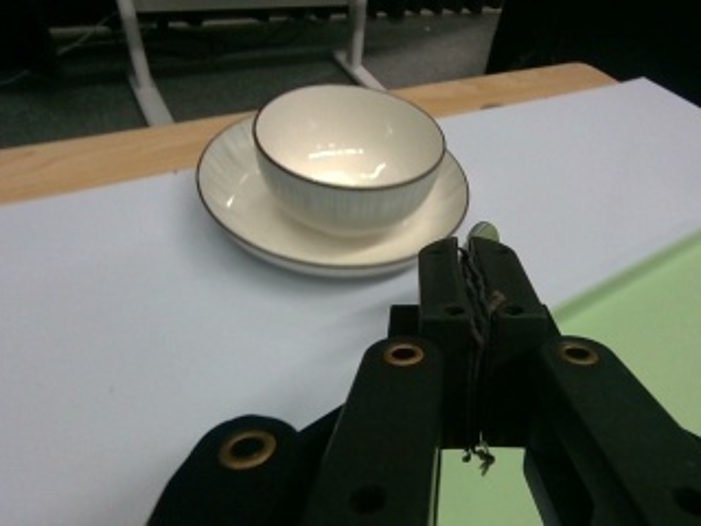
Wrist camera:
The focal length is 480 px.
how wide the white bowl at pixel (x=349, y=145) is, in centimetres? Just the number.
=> 10.8
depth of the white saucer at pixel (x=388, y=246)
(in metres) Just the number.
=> 0.314
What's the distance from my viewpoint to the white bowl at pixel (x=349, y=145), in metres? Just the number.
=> 0.333
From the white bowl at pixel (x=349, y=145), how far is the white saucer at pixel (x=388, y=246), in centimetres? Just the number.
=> 7.9
